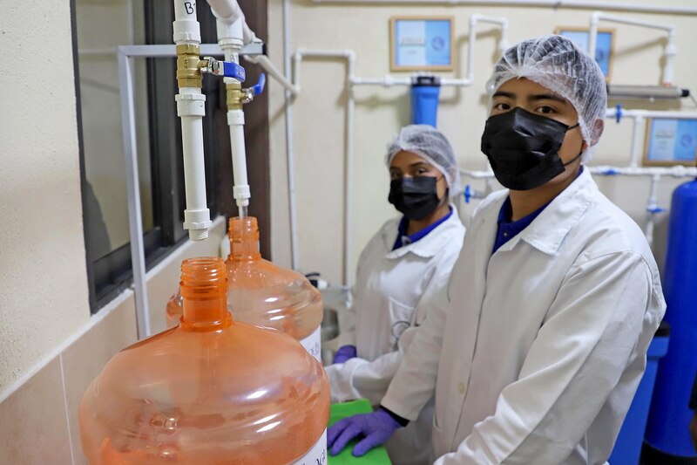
Question: How much distance lies between the orange water jug at column 208, row 390 and the black face mask at column 524, row 148, point to point? Answer in a sentence.
Answer: That's roughly 70 centimetres.

Question: Range to the black face mask at column 524, row 148? Answer in a sentence.
Answer: The depth is 104 centimetres.

Question: Estimate the real-world distance between the point at column 0, row 79 and the purple latex glove at column 362, row 427. Tell me briefly.
Answer: Estimated: 76 centimetres.

Question: camera to the orange water jug at column 208, row 390 distance pls
Answer in a sentence.
Answer: The depth is 59 centimetres.

Question: Could you estimate how far the purple latex glove at column 362, row 427 is from the camera? Tell me briefly.
Answer: Looks like 106 centimetres.

Question: Can you estimate how far the point at column 114, row 386 is from the point at column 280, row 372? Tell me briefly.
Answer: Roughly 17 centimetres.

Question: How far does the camera sit from the point at column 23, row 303? Answer in a sentence.
Answer: It's about 70 centimetres away.

Question: Tell me the distance from the camera to the point at column 114, row 386. Tell me briefly.
Answer: Approximately 62 centimetres.

